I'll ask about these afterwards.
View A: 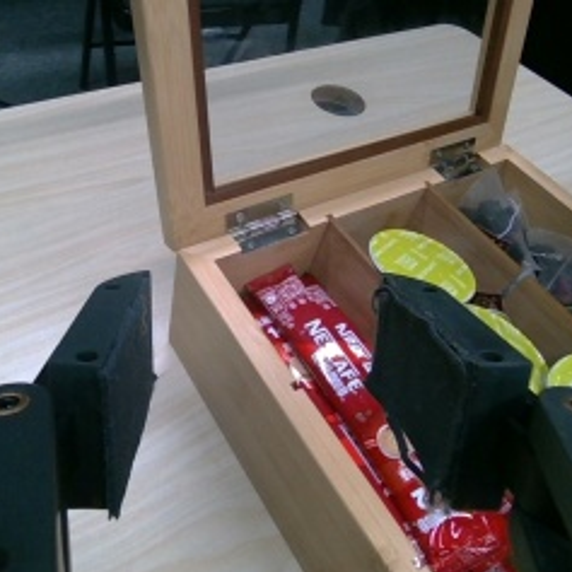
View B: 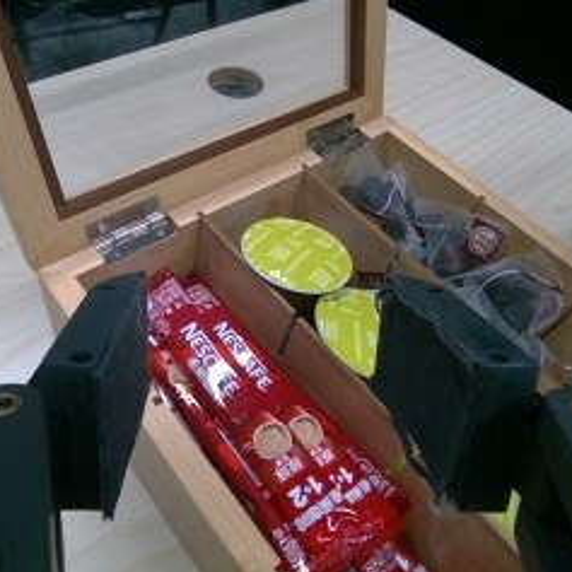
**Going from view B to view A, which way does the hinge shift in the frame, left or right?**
Right

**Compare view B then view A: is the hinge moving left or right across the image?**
Right

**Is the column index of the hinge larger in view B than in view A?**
No

